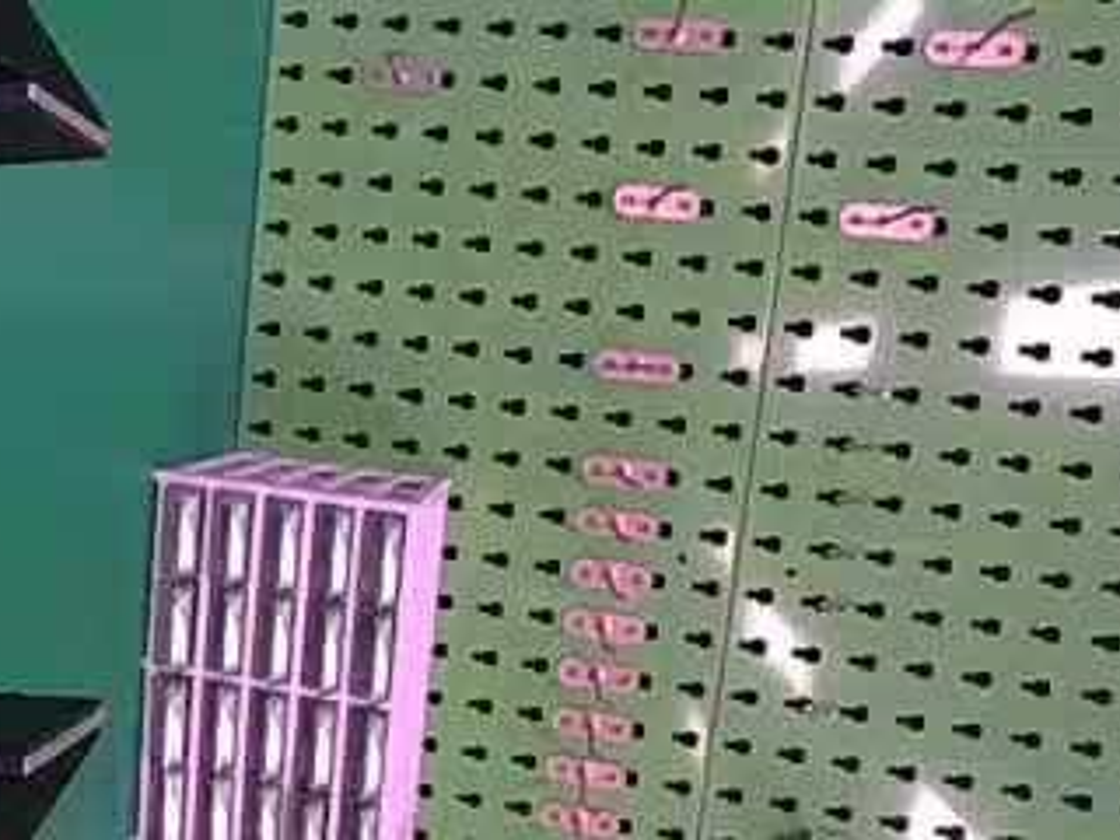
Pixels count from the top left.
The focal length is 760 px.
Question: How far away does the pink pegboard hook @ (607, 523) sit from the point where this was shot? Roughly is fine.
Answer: 711 millimetres.

